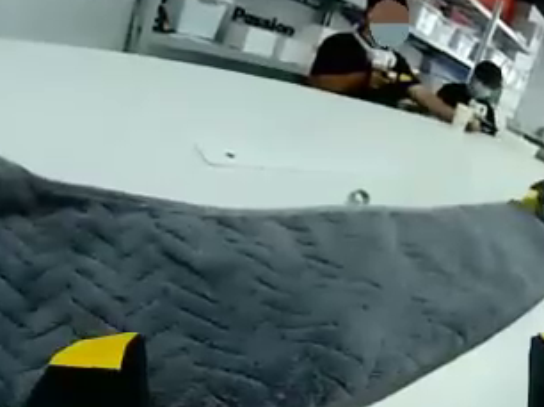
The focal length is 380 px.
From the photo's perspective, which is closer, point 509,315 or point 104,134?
point 509,315

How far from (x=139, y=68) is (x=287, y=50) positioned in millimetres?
1775

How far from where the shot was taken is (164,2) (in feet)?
7.217

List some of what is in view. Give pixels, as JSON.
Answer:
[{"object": "grey towel", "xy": [205, 283]}]

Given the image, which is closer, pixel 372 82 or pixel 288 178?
pixel 288 178

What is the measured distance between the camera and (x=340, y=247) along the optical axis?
0.812ft

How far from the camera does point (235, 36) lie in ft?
7.384

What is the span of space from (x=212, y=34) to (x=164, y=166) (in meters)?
2.025

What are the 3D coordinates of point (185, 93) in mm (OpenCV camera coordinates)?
(-150, -182, 607)

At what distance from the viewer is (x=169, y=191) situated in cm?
30.2

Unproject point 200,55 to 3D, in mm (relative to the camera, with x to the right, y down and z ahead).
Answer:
(-538, -1025, 2501)

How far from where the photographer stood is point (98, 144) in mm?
335

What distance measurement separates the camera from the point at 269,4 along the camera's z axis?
2.572 meters

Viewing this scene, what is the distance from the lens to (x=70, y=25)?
198.0 cm

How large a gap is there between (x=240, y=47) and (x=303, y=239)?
217.4 centimetres

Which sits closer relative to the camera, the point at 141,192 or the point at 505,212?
the point at 141,192

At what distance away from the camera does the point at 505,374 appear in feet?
0.624

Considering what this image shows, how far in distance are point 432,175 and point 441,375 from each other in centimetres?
45.6
